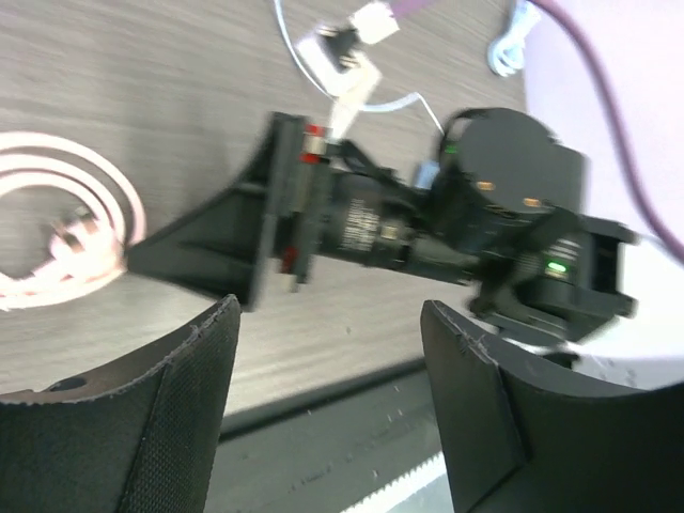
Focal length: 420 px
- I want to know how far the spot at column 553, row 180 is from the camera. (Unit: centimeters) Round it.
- ~18 cm
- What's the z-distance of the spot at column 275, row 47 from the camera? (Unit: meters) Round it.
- ~0.39 m
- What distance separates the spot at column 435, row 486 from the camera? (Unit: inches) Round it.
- ~19 in
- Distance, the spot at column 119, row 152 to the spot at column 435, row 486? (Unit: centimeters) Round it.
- ~48 cm
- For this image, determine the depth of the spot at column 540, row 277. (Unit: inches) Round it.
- ~9 in
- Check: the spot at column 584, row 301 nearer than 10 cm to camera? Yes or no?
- no
